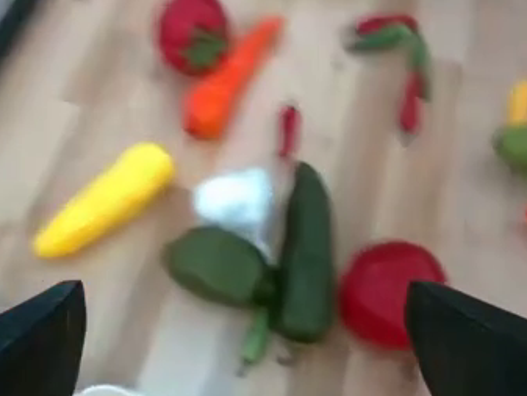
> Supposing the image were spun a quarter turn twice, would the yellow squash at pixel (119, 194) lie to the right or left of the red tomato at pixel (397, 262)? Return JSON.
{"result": "right"}
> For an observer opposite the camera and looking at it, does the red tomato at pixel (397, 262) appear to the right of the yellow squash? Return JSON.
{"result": "no"}
